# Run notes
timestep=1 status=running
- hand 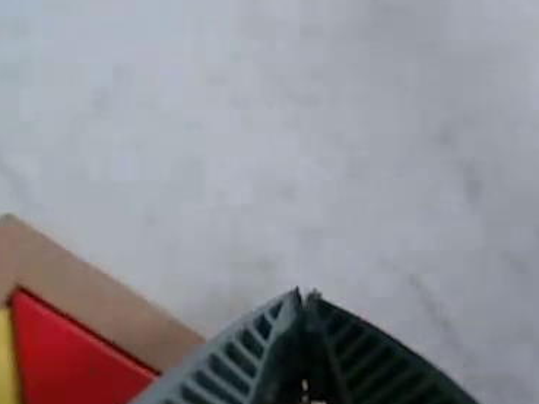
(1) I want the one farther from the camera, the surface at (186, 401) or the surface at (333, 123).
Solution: surface at (333, 123)
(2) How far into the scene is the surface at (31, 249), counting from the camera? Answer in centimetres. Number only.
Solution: 13.7
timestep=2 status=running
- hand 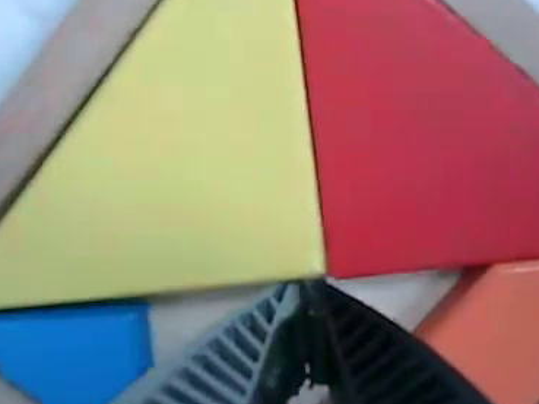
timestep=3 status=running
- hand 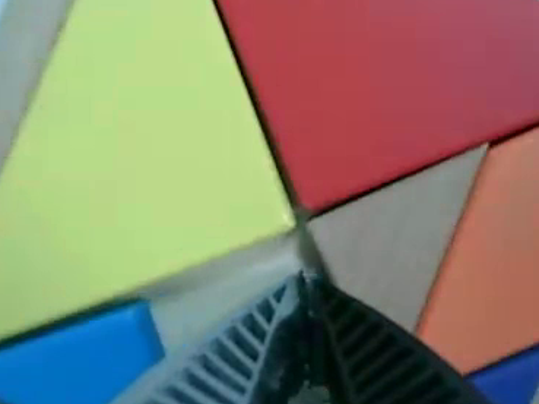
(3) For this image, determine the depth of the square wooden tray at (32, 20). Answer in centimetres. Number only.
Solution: 12.5
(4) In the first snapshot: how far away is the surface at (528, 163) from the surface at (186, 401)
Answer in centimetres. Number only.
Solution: 9.2
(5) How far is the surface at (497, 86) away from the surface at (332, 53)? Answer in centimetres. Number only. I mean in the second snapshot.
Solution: 3.0
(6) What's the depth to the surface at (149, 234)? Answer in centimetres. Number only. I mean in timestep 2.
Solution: 12.1
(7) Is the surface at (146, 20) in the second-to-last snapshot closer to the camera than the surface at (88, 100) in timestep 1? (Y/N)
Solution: Y.
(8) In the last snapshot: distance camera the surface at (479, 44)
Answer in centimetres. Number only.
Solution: 11.7
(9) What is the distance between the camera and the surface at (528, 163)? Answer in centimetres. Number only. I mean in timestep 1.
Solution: 14.4
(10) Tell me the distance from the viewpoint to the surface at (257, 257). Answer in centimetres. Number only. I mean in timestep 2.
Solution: 12.3
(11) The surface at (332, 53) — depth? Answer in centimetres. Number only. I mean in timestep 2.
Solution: 11.7
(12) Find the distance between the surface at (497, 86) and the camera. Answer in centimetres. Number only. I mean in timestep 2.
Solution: 11.5
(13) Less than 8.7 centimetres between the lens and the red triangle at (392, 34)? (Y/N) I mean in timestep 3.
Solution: N.
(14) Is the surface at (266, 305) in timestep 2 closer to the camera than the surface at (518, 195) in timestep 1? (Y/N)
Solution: Y.
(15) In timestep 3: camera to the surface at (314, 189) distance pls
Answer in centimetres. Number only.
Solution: 12.3
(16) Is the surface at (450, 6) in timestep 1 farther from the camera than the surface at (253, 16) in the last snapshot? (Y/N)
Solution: Y.
